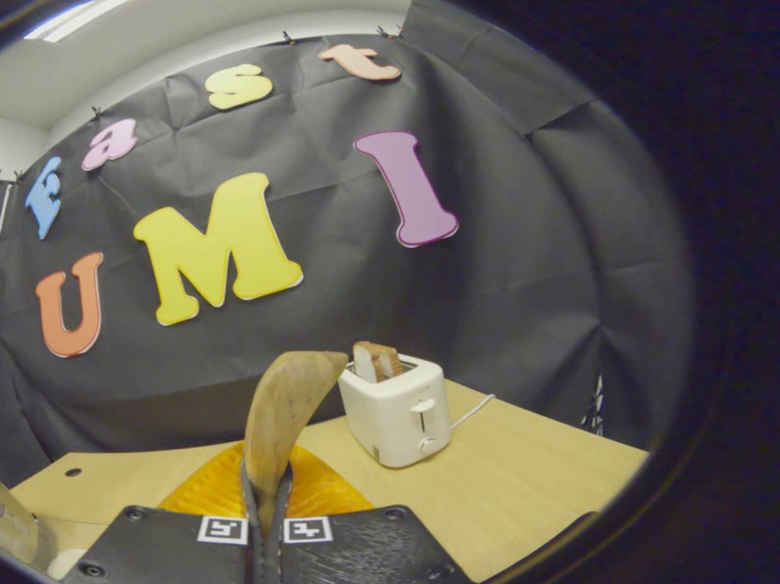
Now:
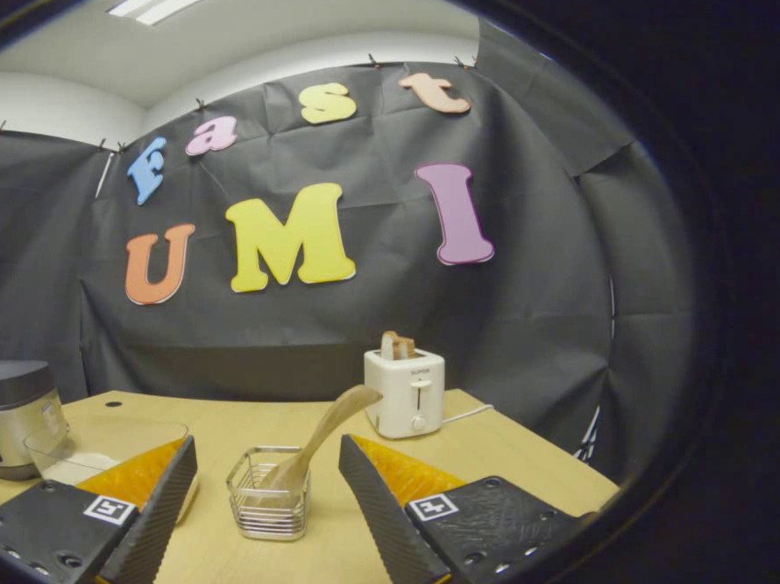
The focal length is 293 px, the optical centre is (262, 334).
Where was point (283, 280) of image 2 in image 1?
[217, 301]
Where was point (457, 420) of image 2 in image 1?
[463, 423]
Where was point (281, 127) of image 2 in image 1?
[187, 119]
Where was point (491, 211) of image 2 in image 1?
[445, 179]
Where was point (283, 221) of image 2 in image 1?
[203, 229]
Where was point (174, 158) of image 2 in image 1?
[71, 177]
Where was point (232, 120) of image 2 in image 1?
[130, 123]
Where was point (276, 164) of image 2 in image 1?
[184, 162]
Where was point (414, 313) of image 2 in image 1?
[382, 310]
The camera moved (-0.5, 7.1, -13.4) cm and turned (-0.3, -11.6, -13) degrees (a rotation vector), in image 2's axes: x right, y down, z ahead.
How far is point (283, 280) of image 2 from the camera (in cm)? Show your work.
Same point in image 1: (217, 301)
Lens distortion: too large to triangulate
Estimated depth ~ 76.4 cm
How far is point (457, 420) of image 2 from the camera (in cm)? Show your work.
Same point in image 1: (463, 423)
Lens distortion: too large to triangulate
Estimated depth ~ 47.9 cm
